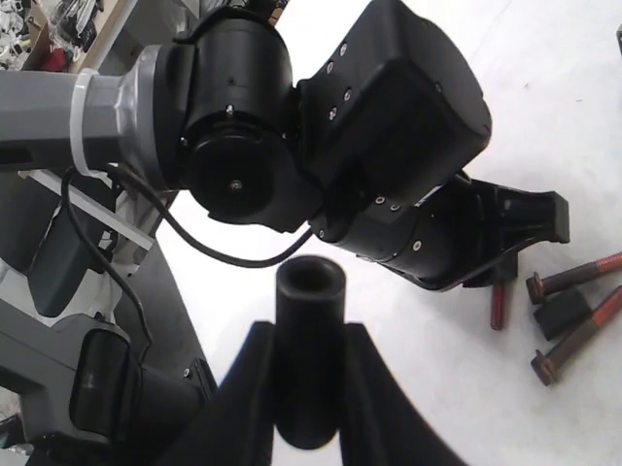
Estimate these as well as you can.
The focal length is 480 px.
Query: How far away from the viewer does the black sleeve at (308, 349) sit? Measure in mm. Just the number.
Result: 102
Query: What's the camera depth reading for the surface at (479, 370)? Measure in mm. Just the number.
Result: 335
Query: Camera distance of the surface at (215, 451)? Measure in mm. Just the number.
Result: 73
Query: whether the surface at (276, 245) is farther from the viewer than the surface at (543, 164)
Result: yep
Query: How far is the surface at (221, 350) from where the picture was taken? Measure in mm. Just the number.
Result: 520
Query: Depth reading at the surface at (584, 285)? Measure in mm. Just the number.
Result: 296
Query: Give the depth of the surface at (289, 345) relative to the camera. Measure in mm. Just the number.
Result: 102
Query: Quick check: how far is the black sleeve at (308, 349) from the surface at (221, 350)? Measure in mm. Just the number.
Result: 450
